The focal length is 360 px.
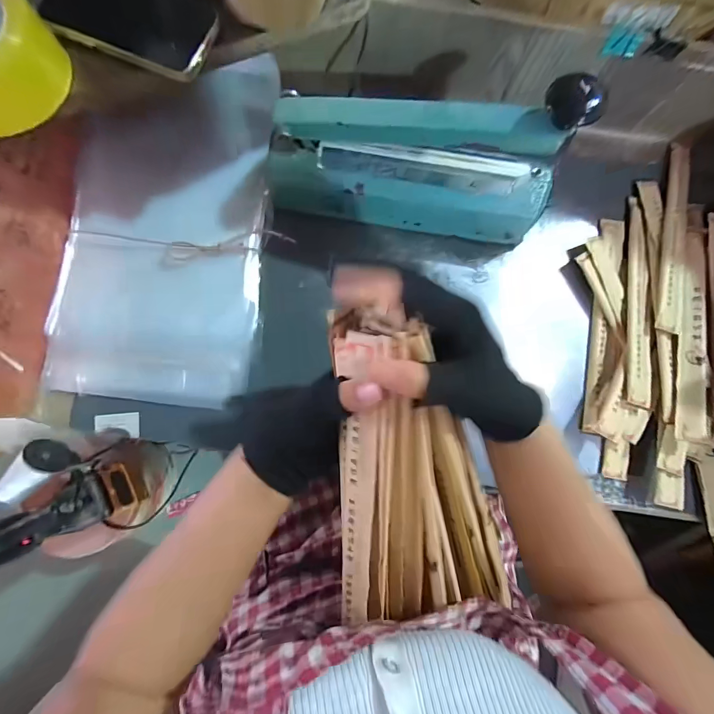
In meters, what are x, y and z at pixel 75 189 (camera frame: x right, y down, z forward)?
(-0.330, -0.196, 0.422)

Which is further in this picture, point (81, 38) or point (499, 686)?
point (81, 38)

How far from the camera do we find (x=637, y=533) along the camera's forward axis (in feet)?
2.793

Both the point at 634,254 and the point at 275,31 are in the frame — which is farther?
the point at 634,254

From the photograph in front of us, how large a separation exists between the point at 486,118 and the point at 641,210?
0.276 meters

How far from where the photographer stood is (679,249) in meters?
0.433

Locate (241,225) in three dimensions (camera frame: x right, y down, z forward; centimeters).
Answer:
(-13.6, -15.5, 42.5)

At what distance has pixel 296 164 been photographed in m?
0.383

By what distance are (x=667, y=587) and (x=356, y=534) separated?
0.951 metres

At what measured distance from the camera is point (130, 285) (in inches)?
16.00

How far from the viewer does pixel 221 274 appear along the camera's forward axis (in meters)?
0.416

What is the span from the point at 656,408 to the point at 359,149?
428 millimetres

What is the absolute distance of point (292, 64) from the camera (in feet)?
1.421

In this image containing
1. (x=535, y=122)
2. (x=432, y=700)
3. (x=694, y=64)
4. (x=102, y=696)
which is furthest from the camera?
(x=694, y=64)

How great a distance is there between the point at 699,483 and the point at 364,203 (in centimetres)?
49.5

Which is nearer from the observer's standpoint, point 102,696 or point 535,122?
point 102,696

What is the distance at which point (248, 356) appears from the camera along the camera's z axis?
423 millimetres

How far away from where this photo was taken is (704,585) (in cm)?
74.4

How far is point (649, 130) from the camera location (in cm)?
45.8

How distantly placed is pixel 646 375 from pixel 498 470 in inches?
9.28

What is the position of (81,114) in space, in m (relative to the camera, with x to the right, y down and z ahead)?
(-0.302, -0.266, 0.395)

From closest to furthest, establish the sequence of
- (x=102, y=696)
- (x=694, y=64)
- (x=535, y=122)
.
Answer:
(x=102, y=696) → (x=535, y=122) → (x=694, y=64)

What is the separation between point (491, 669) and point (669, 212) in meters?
0.525
